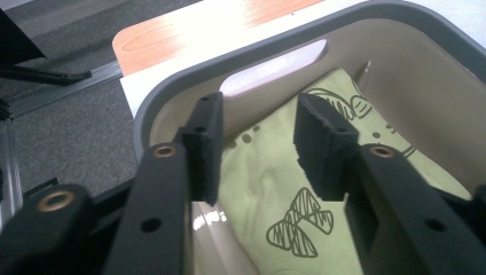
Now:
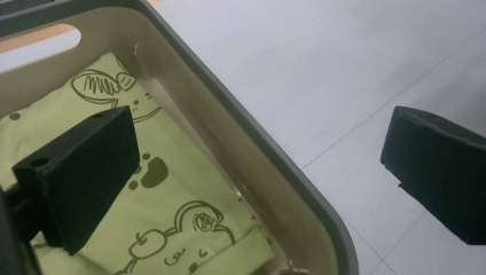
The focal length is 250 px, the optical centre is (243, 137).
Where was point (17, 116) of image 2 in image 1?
[248, 138]
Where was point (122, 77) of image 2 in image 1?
[357, 101]
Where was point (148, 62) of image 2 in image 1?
[369, 80]
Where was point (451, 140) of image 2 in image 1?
on the gripper
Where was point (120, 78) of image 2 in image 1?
[355, 102]
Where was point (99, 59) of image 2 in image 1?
[327, 76]
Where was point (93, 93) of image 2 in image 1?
hidden
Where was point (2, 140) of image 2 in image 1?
[239, 167]
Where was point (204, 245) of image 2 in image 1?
out of view
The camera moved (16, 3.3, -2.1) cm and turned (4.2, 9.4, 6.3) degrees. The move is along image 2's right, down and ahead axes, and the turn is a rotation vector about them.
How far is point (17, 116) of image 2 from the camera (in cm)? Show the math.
Same point in image 1: (248, 138)
Lens distortion: small
Without the rotation = (248, 138) rotated by (-4.2, -9.4, -6.3) degrees = (208, 158)
Shift in x = 208 - 17 = 191 px
Pixels from centre = 208 - 243 = -35 px
Depth = (focal length * move right - pixels from centre * move ahead) / shift = (250 * 16 - (-35) * (-2.1)) / 191 = (4000 - 73.5) / 191 = 3926.5 / 191 = 20.6 cm
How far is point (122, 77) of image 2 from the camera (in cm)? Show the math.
Same point in image 1: (357, 101)
Lens distortion: small
Without the rotation = (357, 101) rotated by (-4.2, -9.4, -6.3) degrees = (307, 112)
Shift in x = 307 - 122 = 185 px
Pixels from centre = 307 - 243 = 64 px
Depth = (focal length * move right - pixels from centre * move ahead) / shift = (250 * 16 - 64 * (-2.1)) / 185 = (4000 - (-134.4)) / 185 = 4134.4 / 185 = 22.3 cm
